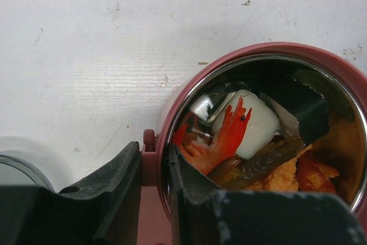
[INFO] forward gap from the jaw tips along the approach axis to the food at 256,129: 0.5in.
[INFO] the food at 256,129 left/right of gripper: Right.
